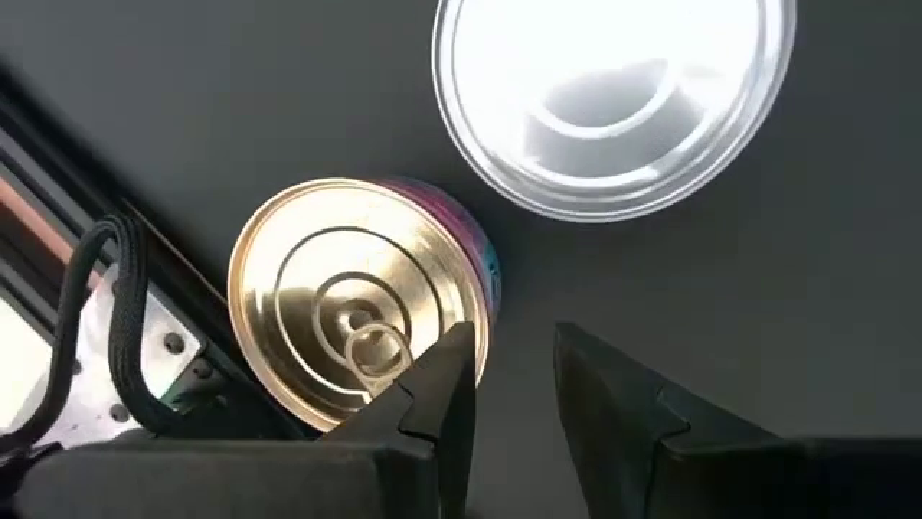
**Robot self-check: advance 2 in in gripper direction; still short of the gold-topped tin @ (x=360, y=302)? Write 1 for yes and 0 for no.**
0

**Side of the gold-topped tin @ (x=360, y=302) with respect to the end effector: left or right? Reply in plain English.**
The side of the gripper that the gold-topped tin @ (x=360, y=302) is on is the left.

